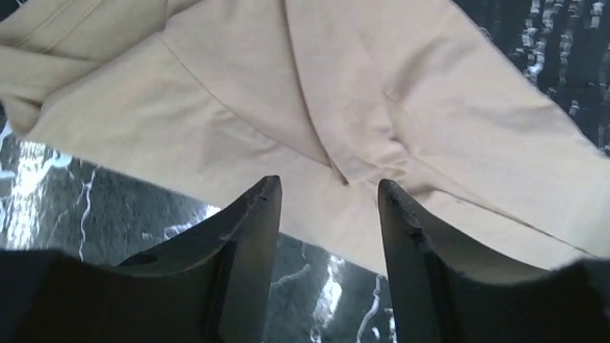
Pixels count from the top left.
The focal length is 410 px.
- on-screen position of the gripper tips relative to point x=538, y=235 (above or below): Above.
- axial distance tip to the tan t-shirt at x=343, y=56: 0.153 m.
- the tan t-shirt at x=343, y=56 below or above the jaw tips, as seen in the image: Above.
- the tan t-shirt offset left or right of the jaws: Right: 0.008 m.
